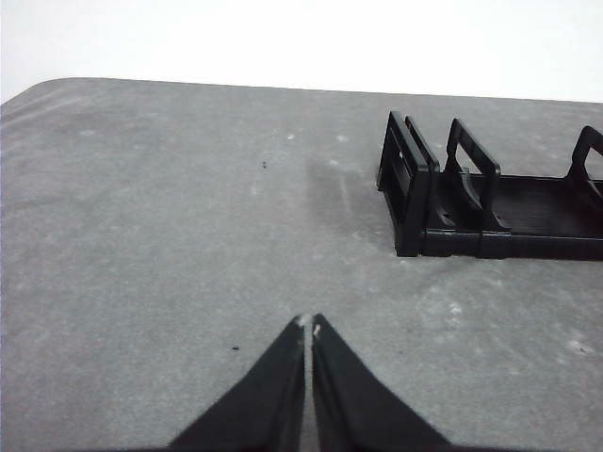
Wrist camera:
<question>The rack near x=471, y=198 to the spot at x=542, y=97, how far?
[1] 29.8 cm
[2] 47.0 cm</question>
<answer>[2] 47.0 cm</answer>
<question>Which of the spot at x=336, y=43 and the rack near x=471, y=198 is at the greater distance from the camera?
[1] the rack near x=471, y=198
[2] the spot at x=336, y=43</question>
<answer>[2] the spot at x=336, y=43</answer>
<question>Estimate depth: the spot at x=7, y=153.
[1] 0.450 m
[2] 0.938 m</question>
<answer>[1] 0.450 m</answer>
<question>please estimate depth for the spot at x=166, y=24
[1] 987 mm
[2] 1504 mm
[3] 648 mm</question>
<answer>[3] 648 mm</answer>
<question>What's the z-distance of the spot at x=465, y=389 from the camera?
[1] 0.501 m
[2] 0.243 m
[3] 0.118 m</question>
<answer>[2] 0.243 m</answer>
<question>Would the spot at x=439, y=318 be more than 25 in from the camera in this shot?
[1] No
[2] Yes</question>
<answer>[1] No</answer>
